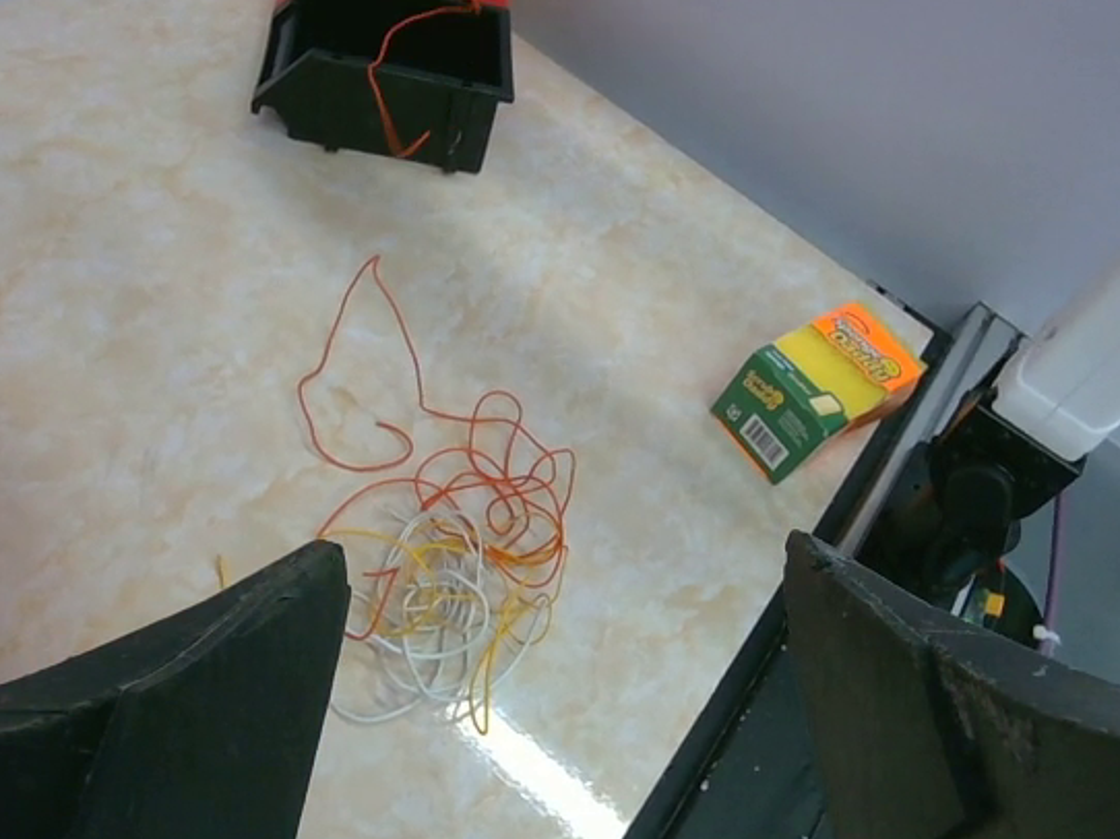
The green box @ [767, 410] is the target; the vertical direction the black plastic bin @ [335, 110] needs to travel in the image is down.
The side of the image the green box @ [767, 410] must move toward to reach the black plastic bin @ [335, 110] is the left.
